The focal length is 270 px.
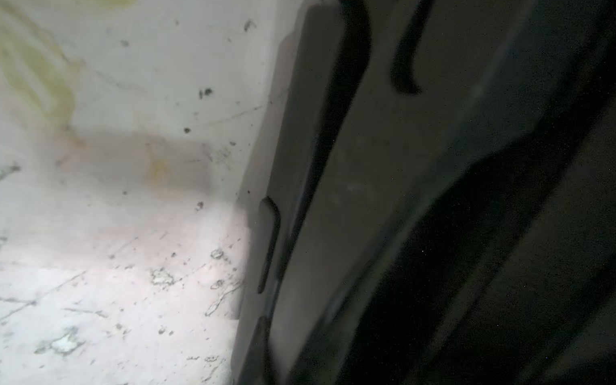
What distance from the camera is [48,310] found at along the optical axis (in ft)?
0.27

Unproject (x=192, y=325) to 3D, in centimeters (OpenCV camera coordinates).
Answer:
(-5.7, 6.1, 13.1)

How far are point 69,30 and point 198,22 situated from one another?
0.03m

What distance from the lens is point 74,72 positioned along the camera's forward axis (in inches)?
2.38

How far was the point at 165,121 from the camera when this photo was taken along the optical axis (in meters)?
0.08

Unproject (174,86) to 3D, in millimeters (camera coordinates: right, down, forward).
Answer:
(-40, -30, 76)

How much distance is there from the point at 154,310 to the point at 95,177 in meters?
0.06

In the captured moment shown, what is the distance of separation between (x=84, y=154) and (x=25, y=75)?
0.02m

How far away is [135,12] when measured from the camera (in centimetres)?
6.3

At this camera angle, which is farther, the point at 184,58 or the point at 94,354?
the point at 94,354

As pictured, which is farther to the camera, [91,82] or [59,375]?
[59,375]

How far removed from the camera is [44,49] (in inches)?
2.17

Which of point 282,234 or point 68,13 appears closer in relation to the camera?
point 68,13

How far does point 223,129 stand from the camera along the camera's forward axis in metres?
0.09

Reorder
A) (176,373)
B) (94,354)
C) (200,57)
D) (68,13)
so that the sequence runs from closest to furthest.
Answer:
(68,13) → (200,57) → (94,354) → (176,373)

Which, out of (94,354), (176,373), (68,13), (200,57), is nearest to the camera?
(68,13)

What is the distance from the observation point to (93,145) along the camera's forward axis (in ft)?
0.23

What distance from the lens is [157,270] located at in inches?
4.08

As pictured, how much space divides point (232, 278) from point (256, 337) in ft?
0.18

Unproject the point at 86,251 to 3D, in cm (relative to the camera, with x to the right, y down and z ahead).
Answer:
(-7.2, 1.8, 8.2)

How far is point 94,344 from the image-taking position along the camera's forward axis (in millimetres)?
100
